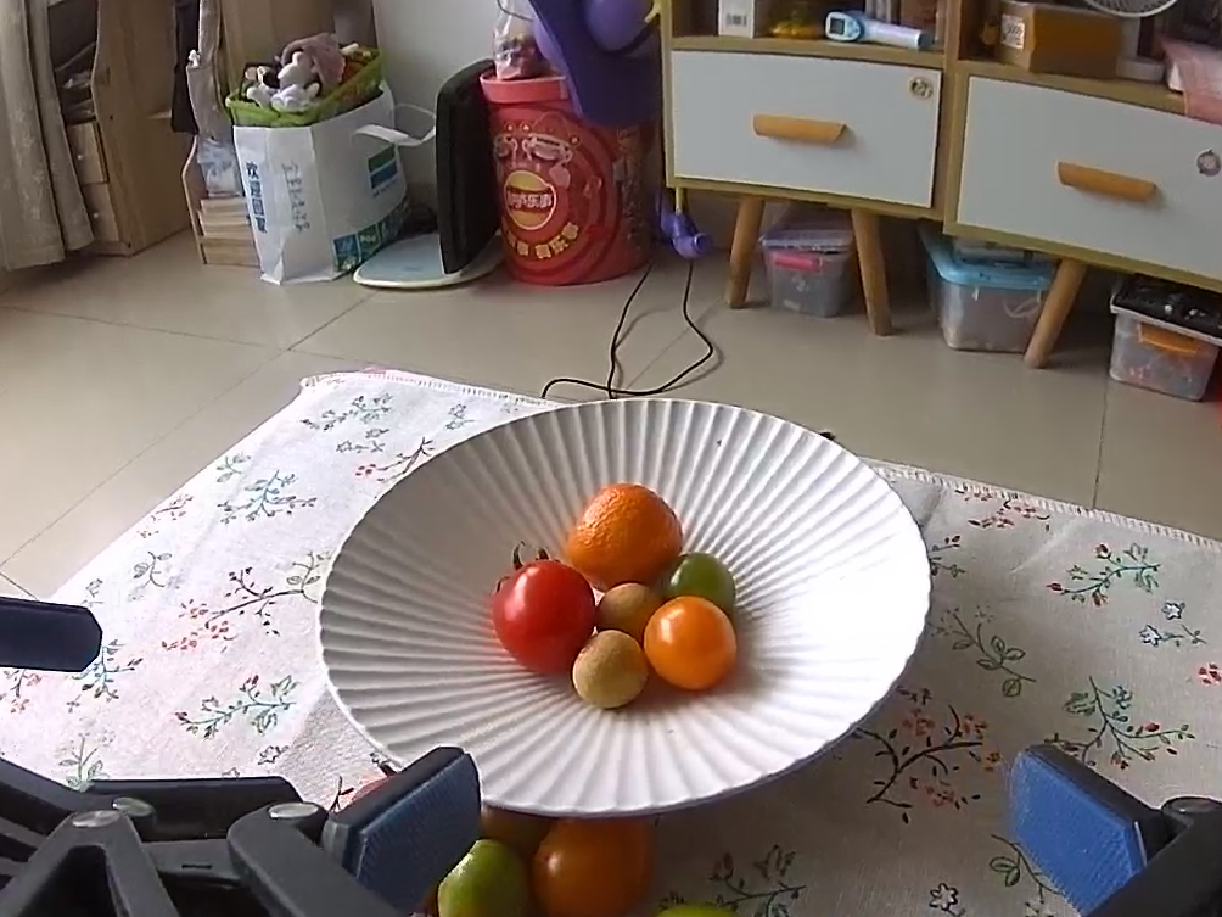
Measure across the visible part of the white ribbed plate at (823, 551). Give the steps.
Real size: about 19.8 cm
Opposite edges: (320, 627), (929, 587)
Size in the image = sqrt((929 - 320)^2 + (627 - 587)^2) = 610 px
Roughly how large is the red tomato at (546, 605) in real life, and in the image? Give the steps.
Real size: about 3.5 cm
Opposite edges: (513, 657), (571, 568)
Size in the image = sqrt((571 - 513)^2 + (657 - 568)^2) = 106 px
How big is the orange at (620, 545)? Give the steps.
Real size: about 3.7 cm
Opposite edges: (592, 581), (659, 497)
Size in the image = sqrt((659 - 592)^2 + (581 - 497)^2) = 107 px
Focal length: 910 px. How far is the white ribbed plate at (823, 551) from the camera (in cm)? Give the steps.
Depth = focal length * real size / size in the image = 910 * 19.8 / 610 = 29.5 cm
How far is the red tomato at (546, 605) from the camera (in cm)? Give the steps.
Depth = focal length * real size / size in the image = 910 * 3.5 / 106 = 30.0 cm
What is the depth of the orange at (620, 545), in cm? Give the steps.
Depth = focal length * real size / size in the image = 910 * 3.7 / 107 = 31.5 cm
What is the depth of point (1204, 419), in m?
1.060
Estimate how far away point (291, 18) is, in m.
1.333
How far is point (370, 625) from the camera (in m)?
0.282
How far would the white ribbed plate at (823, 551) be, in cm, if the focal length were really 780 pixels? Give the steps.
Depth = focal length * real size / size in the image = 780 * 19.8 / 610 = 25.3 cm
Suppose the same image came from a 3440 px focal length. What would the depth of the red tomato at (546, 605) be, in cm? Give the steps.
Depth = focal length * real size / size in the image = 3440 * 3.5 / 106 = 113.6 cm
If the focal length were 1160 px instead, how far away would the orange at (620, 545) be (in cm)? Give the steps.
Depth = focal length * real size / size in the image = 1160 * 3.7 / 107 = 40.1 cm
